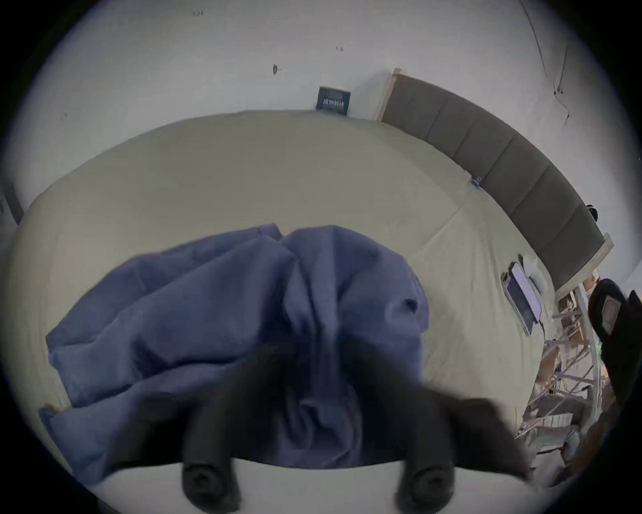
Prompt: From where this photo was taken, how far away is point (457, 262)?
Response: 244 mm or so.

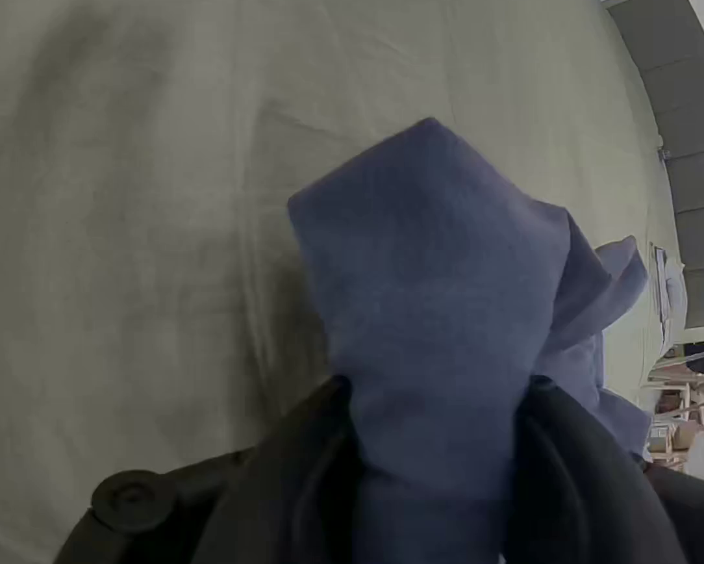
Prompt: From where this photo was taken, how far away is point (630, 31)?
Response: 735 mm or so.

